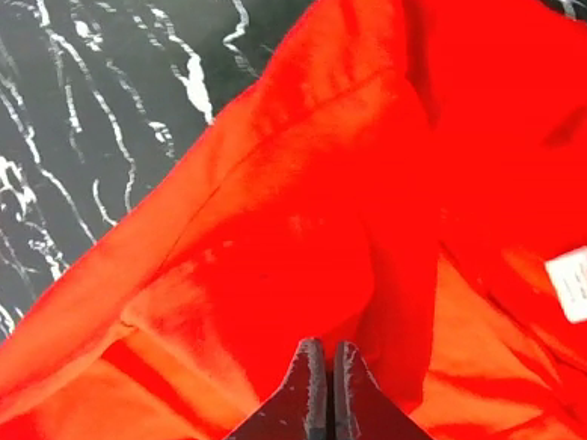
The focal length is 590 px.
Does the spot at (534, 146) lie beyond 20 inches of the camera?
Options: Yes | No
No

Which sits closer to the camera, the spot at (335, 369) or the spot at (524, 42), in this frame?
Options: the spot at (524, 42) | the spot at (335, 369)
the spot at (335, 369)

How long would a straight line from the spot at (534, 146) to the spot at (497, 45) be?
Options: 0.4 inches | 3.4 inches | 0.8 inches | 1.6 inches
1.6 inches

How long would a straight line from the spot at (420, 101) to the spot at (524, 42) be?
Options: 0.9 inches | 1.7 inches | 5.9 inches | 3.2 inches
1.7 inches

